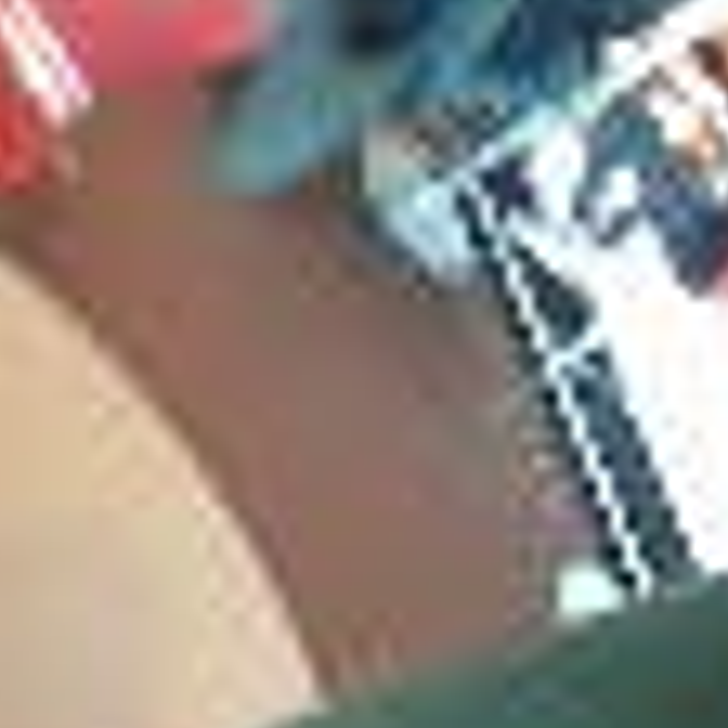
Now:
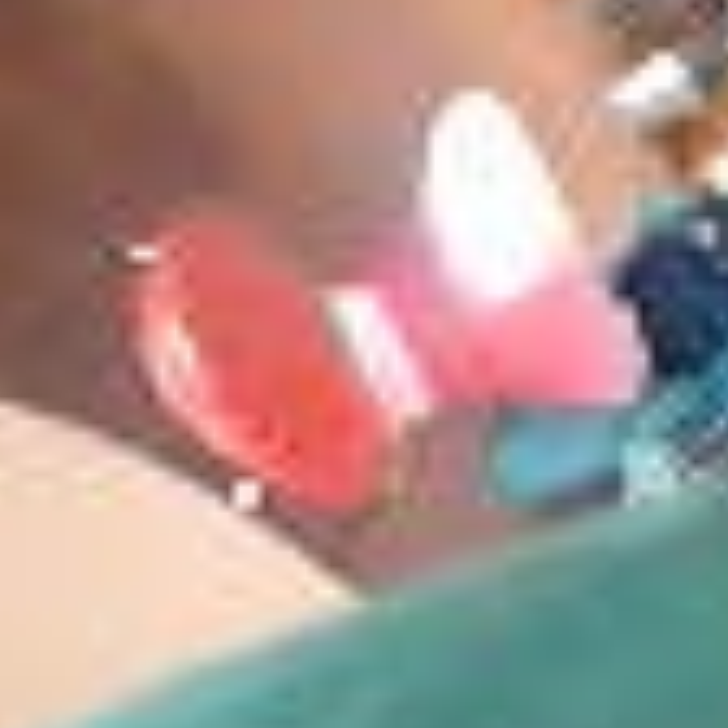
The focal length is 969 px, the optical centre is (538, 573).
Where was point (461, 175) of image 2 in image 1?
out of view
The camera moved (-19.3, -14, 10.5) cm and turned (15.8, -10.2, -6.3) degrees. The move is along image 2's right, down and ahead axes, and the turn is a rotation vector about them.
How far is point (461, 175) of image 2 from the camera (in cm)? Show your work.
Same point in image 1: out of view, so can't triangulate
Depth by eye ≈ 132.8 cm
